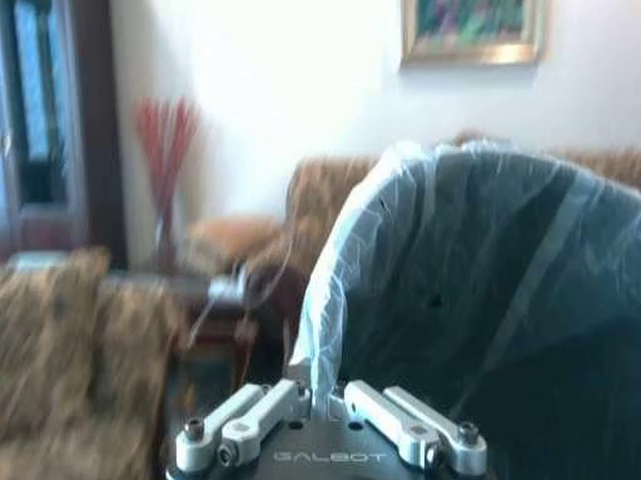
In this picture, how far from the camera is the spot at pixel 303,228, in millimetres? I'd say 1801mm.
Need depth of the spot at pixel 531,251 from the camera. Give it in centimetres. Somewhere near 23.8cm.
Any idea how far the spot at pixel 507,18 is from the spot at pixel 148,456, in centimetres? About 241.2cm, straight-line.
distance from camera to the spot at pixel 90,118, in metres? 2.221m from the camera.
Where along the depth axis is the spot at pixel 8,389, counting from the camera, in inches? Somewhere near 40.1in.
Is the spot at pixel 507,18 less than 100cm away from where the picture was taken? No.
